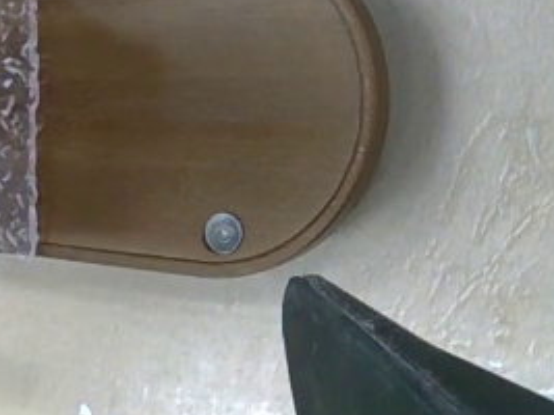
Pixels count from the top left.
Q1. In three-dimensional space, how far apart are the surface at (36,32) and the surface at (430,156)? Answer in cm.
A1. Around 12.7 centimetres

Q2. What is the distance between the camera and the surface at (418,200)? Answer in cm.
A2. Around 26.6 centimetres

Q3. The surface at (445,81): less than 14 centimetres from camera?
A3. Nope

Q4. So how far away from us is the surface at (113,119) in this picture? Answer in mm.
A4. Around 275 millimetres

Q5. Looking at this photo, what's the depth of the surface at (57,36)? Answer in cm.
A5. Around 28.1 centimetres

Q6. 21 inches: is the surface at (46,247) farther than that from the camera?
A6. Nope

